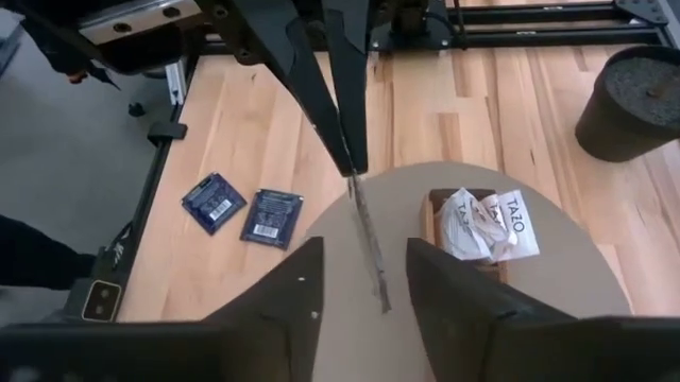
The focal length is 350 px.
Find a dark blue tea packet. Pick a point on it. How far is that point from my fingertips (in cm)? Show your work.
Where the fingertips would meet: at (370, 252), depth ≈ 10.9 cm
Dark blue tea packet: at (214, 201), depth ≈ 46.8 cm
Forward = object depth - fingertip depth = 46.8 - 10.9 = 35.9 cm
Right of the fingertips ≈ -17.8 cm
Down from the fingertips ≈ -0.9 cm
Total distance = sqrt(forward^2 + right^2 + down^2) = sqrt(35.9^2 + (-17.8)^2 + (-0.9)^2) = 40.1 cm
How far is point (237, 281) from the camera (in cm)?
42.1
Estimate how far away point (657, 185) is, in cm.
42.6
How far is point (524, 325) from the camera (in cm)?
5.6
